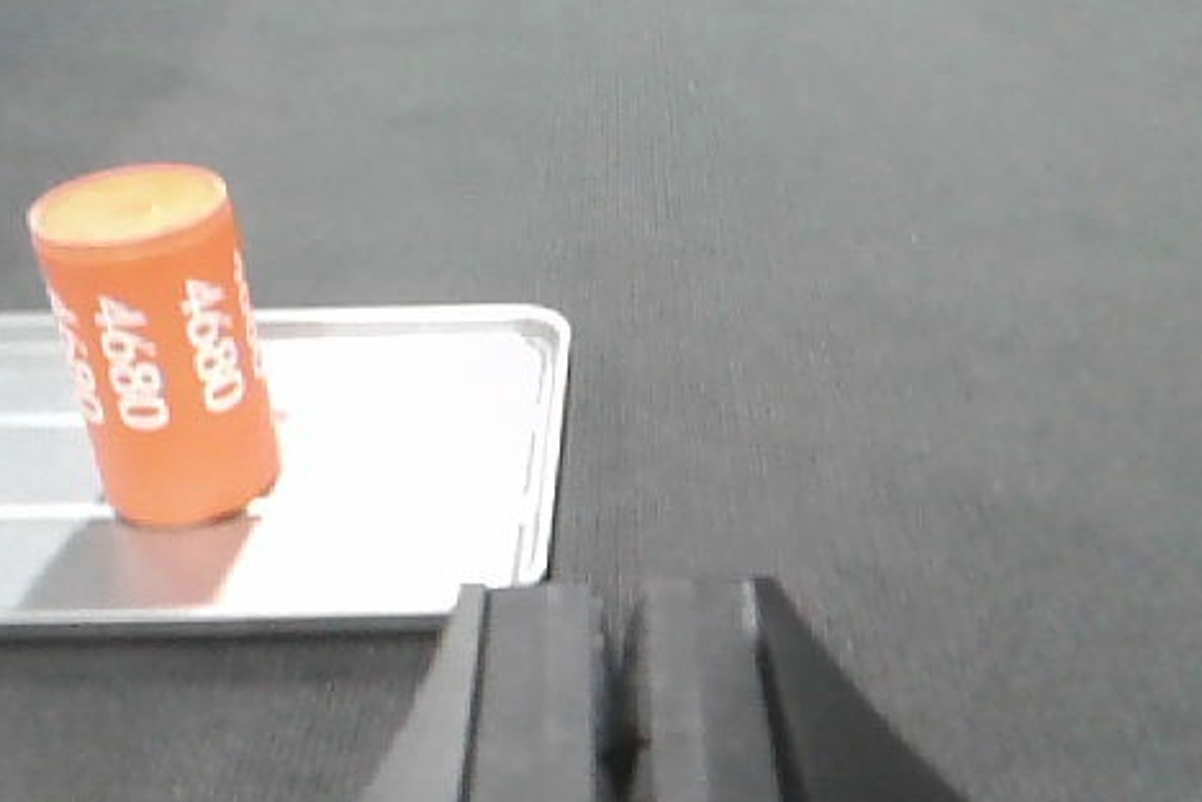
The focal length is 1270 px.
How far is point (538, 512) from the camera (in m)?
0.330
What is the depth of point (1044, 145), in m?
0.549
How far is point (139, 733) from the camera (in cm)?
27.2
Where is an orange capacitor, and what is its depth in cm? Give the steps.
Pixel: (137, 240)
Opposite edges: (117, 172), (215, 518)
Span in the image = sqrt((215 - 117)**2 + (518 - 172)**2) = 360 px
True span ~ 9.3 cm
Distance from the camera = focal length * true span / span in the image = 1270 * 9.3 / 360 = 32.8 cm
